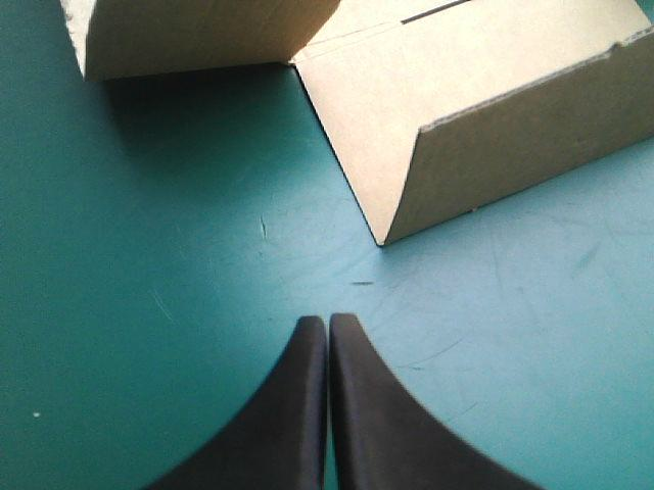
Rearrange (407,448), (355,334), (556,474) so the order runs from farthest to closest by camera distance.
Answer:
(556,474)
(355,334)
(407,448)

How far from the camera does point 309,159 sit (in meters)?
0.23

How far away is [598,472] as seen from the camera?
191mm

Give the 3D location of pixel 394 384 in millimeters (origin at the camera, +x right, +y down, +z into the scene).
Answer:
(12, 28, 86)

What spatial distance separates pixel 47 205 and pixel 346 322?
0.17 meters

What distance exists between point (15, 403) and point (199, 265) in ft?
0.28

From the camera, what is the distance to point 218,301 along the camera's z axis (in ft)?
0.69

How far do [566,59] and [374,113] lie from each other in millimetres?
98

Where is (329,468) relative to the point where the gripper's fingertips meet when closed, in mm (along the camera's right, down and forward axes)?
(1, 61, 70)

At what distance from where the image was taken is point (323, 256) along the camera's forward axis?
216mm

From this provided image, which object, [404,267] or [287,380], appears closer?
[287,380]

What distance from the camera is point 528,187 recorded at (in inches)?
8.84

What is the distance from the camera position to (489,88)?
24.1 centimetres

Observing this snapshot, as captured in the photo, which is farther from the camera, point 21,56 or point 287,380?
point 21,56

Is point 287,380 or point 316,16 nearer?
point 287,380

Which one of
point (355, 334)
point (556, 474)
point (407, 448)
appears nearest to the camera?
point (407, 448)

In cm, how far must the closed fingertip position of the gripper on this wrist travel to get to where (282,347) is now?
8.8

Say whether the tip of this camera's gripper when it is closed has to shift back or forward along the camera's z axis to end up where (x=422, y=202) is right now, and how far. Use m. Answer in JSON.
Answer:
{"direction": "forward", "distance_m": 0.069}

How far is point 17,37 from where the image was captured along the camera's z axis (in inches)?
9.74

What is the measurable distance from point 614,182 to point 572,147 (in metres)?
0.04

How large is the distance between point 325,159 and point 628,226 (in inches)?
5.28

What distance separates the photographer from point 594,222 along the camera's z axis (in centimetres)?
22.0

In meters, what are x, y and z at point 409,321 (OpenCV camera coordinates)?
(0.035, 0.042, 0.208)

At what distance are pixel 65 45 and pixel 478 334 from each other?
0.761ft

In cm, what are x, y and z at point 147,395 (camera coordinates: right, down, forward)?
(-6.8, 6.9, 19.9)

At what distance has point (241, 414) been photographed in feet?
0.25

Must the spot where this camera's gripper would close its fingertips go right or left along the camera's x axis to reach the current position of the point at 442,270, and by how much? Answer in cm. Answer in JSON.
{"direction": "right", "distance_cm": 4.9}
